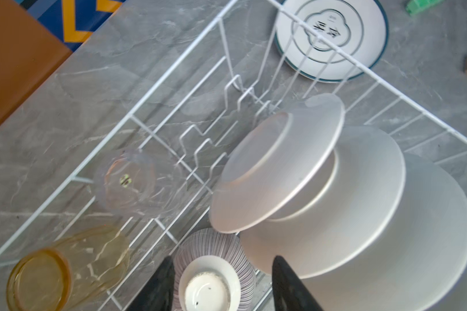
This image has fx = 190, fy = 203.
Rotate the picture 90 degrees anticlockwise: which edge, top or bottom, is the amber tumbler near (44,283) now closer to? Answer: bottom
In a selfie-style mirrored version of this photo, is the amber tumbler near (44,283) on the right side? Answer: yes
